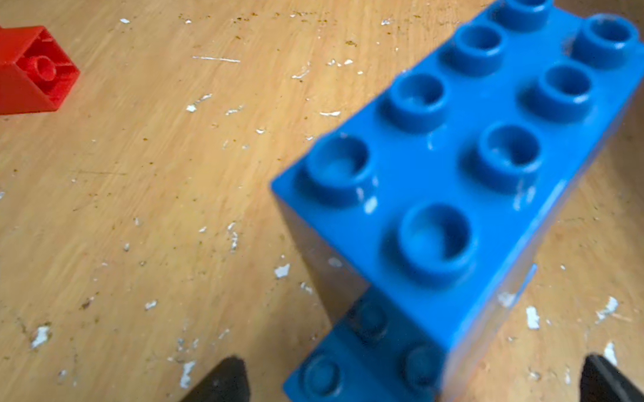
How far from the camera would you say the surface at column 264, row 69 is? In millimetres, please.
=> 251
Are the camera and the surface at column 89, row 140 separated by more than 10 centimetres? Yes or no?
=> Yes
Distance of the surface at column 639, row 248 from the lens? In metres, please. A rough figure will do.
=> 0.15
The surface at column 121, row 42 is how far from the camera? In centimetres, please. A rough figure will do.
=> 29
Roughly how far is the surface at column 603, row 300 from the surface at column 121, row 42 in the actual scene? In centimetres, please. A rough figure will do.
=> 31
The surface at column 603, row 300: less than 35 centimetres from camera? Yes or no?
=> Yes
